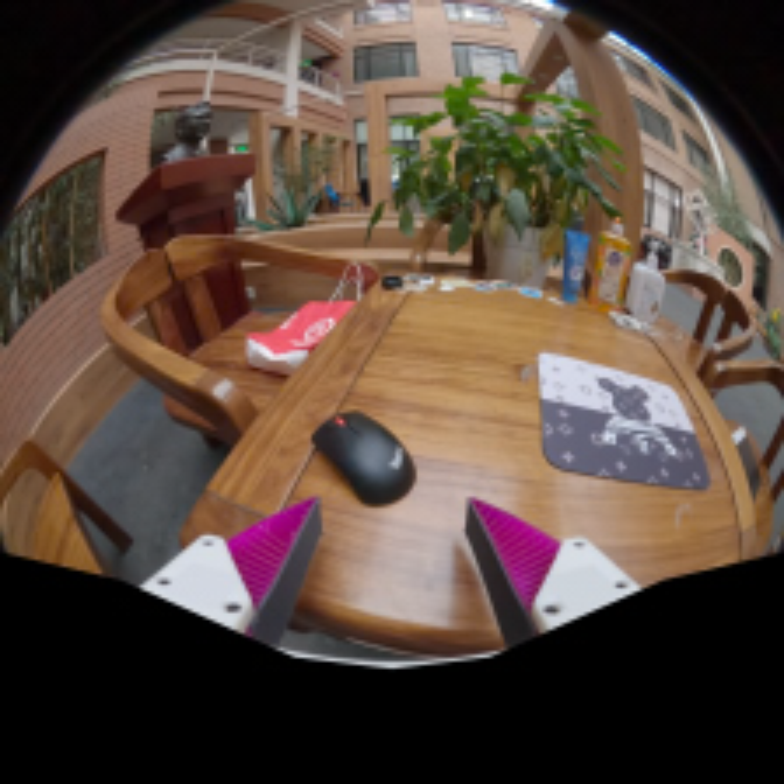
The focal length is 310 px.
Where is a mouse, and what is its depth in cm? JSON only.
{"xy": [376, 467], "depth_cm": 22.9}
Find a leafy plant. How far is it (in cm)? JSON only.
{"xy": [484, 173], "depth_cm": 81.1}
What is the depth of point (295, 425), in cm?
29.5
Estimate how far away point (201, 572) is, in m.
0.07
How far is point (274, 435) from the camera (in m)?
0.28
